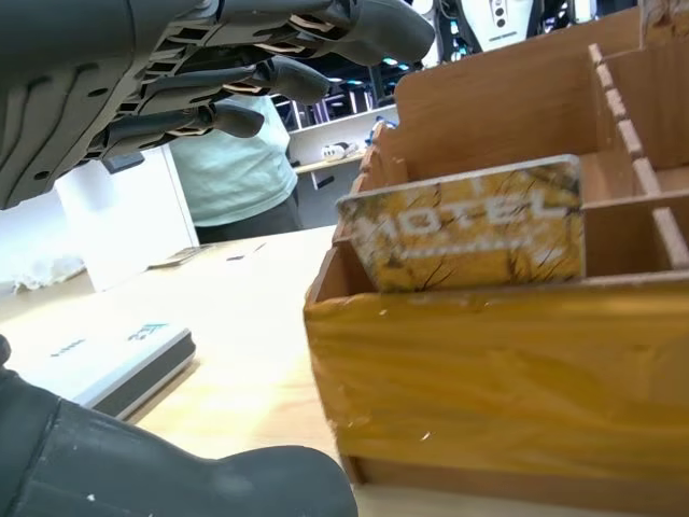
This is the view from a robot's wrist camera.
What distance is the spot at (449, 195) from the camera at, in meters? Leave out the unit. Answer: 0.112
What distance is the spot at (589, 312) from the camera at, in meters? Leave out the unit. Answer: 0.122
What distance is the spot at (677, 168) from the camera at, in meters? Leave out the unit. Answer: 0.236
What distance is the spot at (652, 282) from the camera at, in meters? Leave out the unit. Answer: 0.116
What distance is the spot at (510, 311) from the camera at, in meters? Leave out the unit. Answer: 0.128
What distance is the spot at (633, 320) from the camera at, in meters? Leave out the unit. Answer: 0.119
